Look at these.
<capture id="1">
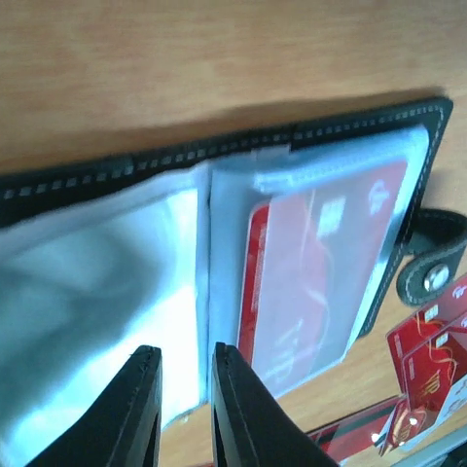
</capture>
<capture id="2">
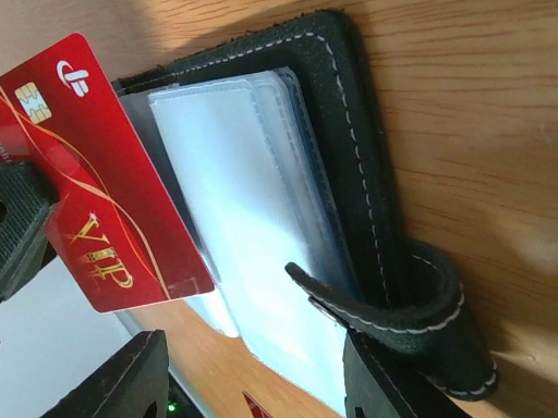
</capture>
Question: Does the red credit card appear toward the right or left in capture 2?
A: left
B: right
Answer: A

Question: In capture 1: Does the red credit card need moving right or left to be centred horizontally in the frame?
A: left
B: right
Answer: A

